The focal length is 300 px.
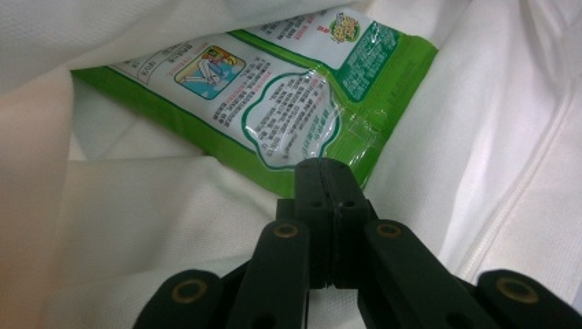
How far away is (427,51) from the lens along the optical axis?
158 millimetres

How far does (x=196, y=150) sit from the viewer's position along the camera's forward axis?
13.6 cm

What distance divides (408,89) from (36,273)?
170mm

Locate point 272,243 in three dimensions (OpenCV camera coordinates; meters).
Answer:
(-0.004, 0.017, 0.064)

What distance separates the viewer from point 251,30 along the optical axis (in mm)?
138

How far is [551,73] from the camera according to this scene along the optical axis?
0.514ft

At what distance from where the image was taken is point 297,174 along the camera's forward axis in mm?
88

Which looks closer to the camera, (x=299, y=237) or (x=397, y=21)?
(x=299, y=237)

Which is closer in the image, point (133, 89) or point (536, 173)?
point (133, 89)

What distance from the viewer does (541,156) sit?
149mm

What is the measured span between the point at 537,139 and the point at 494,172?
33 mm

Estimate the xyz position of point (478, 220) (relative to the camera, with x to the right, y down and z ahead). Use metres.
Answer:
(0.086, 0.026, 0.136)

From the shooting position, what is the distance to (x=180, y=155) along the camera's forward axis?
5.31 inches

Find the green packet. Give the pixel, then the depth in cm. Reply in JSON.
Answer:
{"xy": [275, 103], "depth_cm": 12.5}

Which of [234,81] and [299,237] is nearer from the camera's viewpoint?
[299,237]

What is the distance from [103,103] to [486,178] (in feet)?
0.608

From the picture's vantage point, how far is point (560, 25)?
152mm

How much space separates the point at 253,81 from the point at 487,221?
4.89 inches
